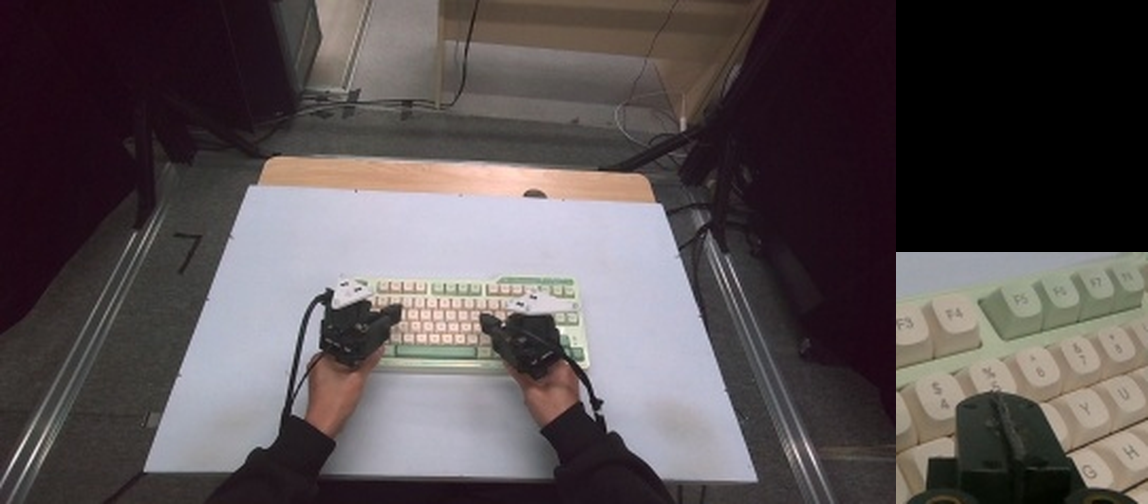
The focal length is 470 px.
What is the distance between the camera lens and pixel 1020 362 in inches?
6.04

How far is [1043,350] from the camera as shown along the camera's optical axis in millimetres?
161

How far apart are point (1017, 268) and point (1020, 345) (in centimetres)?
9.6

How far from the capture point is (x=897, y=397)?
12.7 cm

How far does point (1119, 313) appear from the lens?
20.4 cm

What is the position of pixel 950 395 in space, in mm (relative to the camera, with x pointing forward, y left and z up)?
(136, 21, -5)

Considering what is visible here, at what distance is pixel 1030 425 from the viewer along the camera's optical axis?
87 mm

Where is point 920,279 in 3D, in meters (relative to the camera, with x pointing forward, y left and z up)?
(0.221, 0.048, 0.047)

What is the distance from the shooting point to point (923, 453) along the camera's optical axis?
0.123 m

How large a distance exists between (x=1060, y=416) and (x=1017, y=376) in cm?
1.9

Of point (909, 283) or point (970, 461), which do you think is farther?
point (909, 283)

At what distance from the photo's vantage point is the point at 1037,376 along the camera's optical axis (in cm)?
15.4

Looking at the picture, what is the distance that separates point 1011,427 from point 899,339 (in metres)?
0.067

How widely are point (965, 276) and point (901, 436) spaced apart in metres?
0.129

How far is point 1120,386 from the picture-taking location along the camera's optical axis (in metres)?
0.170

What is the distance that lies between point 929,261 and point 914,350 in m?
0.101

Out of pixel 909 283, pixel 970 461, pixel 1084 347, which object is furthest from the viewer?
pixel 909 283

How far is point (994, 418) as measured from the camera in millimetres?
88

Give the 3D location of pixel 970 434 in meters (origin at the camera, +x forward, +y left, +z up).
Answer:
(0.083, 0.009, -0.010)

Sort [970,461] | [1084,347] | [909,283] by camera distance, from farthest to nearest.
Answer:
1. [909,283]
2. [1084,347]
3. [970,461]

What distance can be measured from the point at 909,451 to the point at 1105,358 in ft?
0.273

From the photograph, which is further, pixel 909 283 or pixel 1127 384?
pixel 909 283
